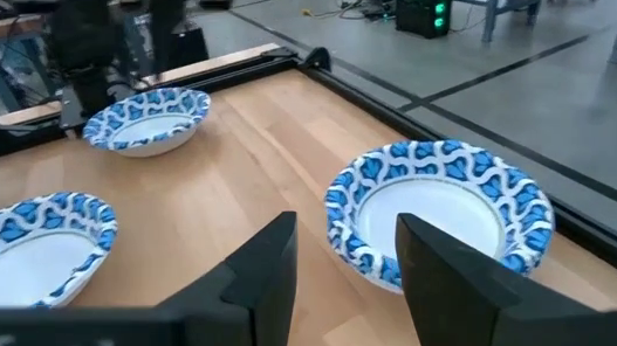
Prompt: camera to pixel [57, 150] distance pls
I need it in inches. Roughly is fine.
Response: It's 24 inches away.

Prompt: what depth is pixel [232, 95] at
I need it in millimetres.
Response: Roughly 696 millimetres from the viewpoint.

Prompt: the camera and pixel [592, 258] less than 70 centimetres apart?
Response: yes

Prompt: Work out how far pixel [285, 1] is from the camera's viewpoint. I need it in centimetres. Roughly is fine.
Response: The camera is 485 centimetres from pixel [285, 1].

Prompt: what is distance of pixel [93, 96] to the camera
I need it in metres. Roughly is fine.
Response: Around 0.63 metres.

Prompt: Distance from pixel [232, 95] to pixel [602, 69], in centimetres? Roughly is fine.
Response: The distance is about 282 centimetres.

